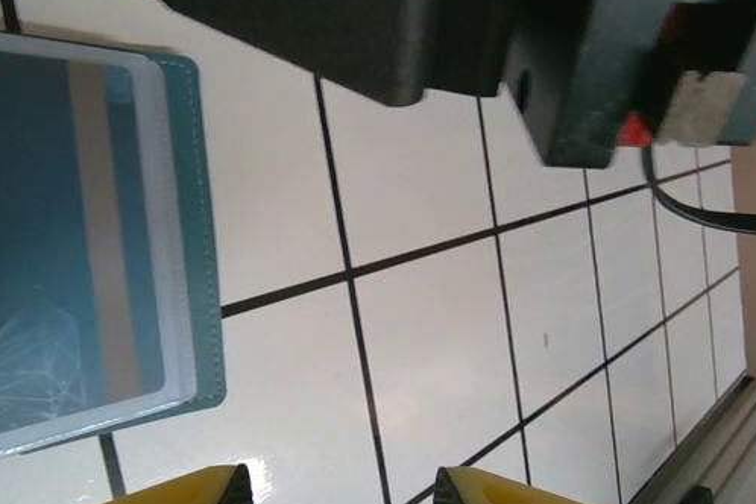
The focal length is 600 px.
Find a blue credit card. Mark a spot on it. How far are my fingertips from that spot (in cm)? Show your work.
Where the fingertips would meet: at (343, 493), depth ≈ 9.4 cm
Blue credit card: at (18, 242), depth ≈ 13.8 cm
Ahead = object depth - fingertip depth = 13.8 - 9.4 = 4.4 cm
Right of the fingertips ≈ -7.4 cm
Down from the fingertips ≈ -4.2 cm
Straight-line distance = √(ahead² + right² + down²) = √(4.4² + (-7.4)² + (-4.2)²) = 9.6 cm
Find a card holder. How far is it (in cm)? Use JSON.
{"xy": [195, 211], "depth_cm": 17.3}
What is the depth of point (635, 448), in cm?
39.9
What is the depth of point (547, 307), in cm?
32.3
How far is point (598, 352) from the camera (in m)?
0.363
